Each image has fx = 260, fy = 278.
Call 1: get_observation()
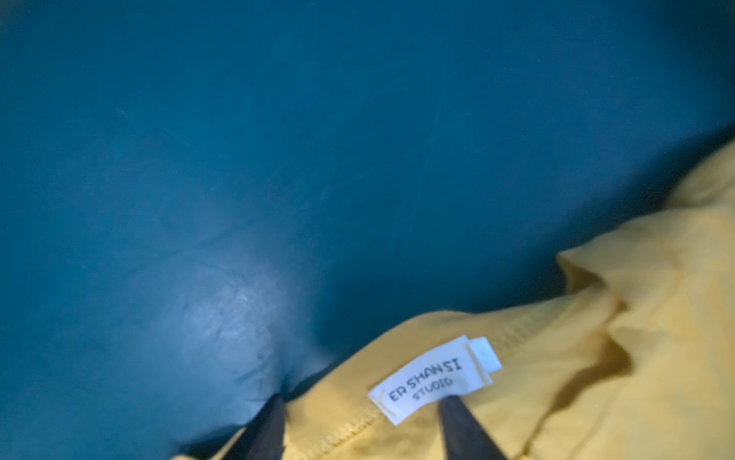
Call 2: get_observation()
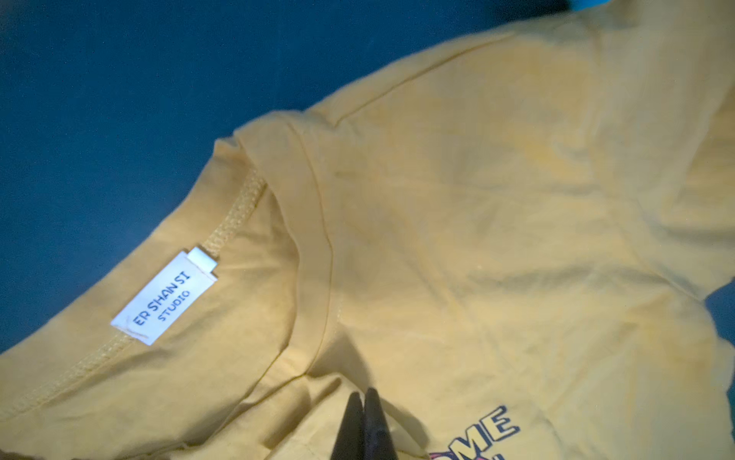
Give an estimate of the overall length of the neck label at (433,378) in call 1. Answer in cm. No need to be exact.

4 centimeters

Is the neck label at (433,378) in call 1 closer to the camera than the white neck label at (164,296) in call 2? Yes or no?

yes

